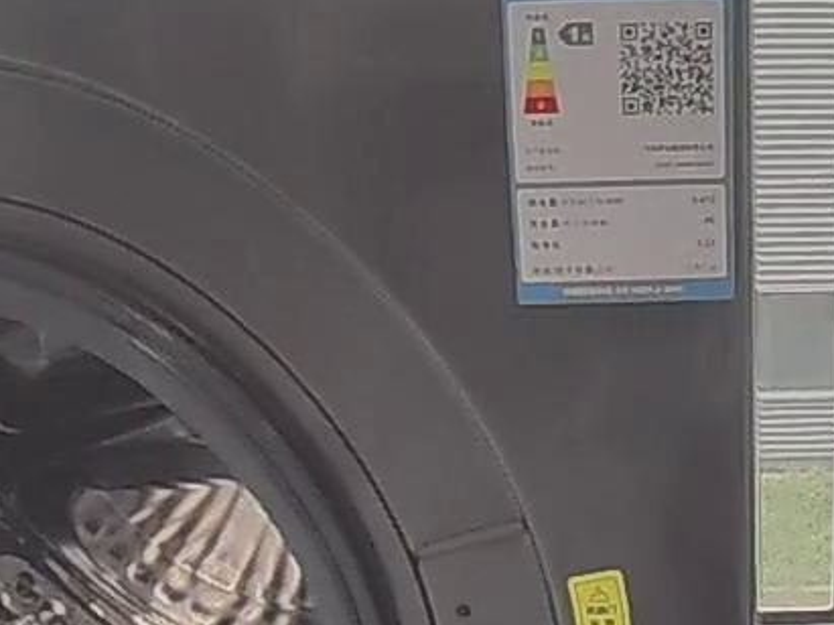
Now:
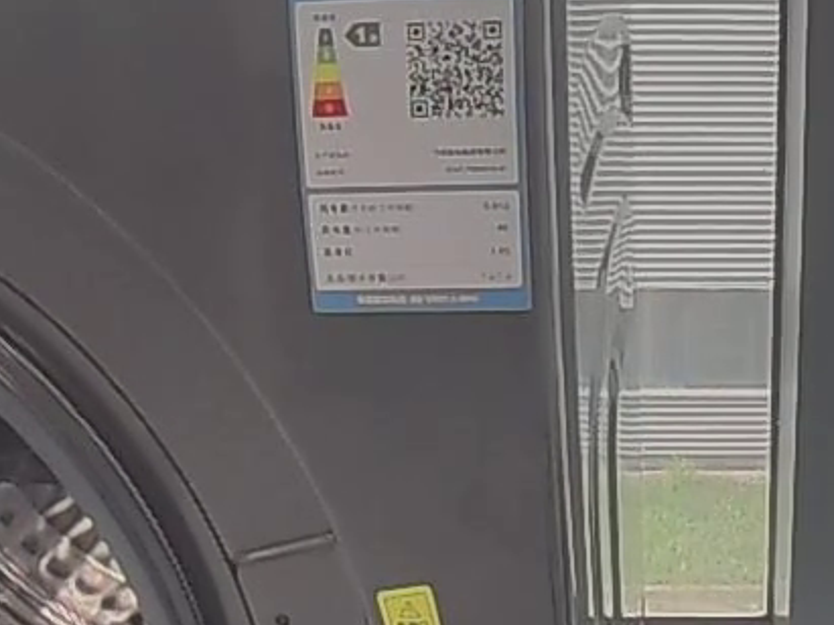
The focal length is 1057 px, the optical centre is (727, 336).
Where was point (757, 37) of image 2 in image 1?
[827, 34]
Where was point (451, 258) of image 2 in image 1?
[657, 251]
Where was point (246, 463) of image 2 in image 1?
[437, 455]
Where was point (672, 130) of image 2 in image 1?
hidden
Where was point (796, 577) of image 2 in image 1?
out of view
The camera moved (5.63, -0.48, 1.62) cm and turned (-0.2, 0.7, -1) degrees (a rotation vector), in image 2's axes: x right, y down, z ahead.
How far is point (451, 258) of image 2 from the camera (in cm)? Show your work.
Same point in image 1: (657, 251)
Lens distortion: small
Corrected for the turn = (657, 251) rotated by (0.2, -0.7, 1) degrees = (646, 246)
Parallax in x = 646 - 451 = 195 px
Pixels from centre = 646 - 727 = -81 px
Depth = (focal length * move right - pixels from centre * move ahead) / parallax = (1057 * 5.63 - (-81) * 1.62) / 195 = (5950.91 - (-131.22)) / 195 = 6082.13 / 195 = 31.2 cm
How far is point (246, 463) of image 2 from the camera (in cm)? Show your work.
Same point in image 1: (437, 455)
Lens distortion: too large to triangulate
Depth by eye: about 32.8 cm
